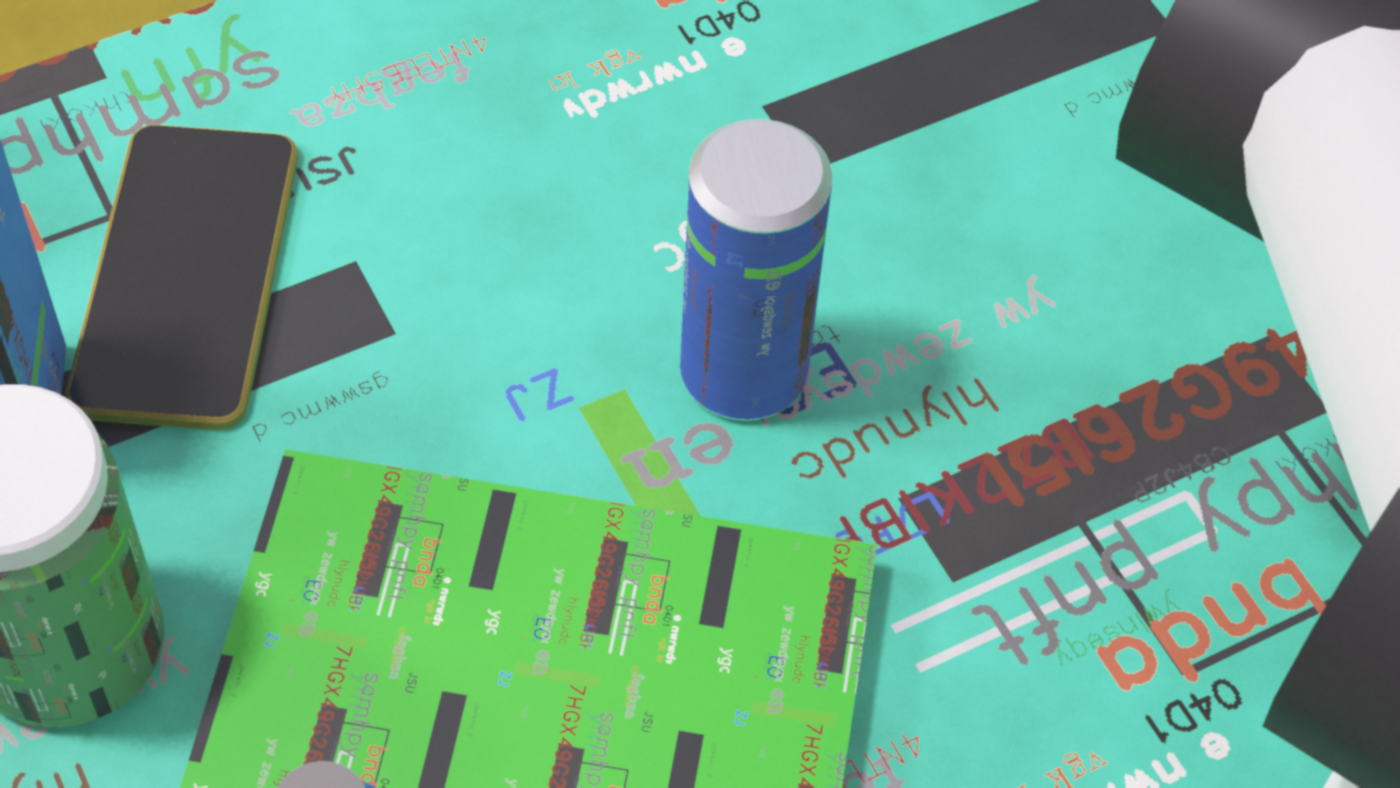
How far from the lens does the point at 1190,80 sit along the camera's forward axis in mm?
744

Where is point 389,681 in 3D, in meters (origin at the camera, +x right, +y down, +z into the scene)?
(-0.115, 0.107, 0.906)

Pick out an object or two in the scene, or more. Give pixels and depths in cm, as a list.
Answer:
- can [752, 266]: 90.4 cm

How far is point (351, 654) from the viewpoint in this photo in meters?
0.912

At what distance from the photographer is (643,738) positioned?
897mm

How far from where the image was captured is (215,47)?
3.599 ft

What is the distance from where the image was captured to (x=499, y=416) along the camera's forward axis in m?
0.993

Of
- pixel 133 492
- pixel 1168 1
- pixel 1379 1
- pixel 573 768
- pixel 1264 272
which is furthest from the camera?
pixel 1168 1

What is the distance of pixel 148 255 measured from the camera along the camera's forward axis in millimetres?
1022

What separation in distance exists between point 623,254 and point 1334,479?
309 millimetres

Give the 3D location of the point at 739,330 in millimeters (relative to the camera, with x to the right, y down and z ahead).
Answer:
(15, -24, 939)

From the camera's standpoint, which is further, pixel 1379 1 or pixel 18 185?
pixel 18 185

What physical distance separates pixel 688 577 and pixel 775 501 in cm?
6.0

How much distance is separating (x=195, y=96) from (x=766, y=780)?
0.415m

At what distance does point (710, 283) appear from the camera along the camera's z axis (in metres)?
0.923

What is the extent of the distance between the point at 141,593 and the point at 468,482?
0.138 meters

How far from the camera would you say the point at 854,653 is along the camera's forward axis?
0.919 m

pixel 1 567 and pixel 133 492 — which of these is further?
pixel 133 492
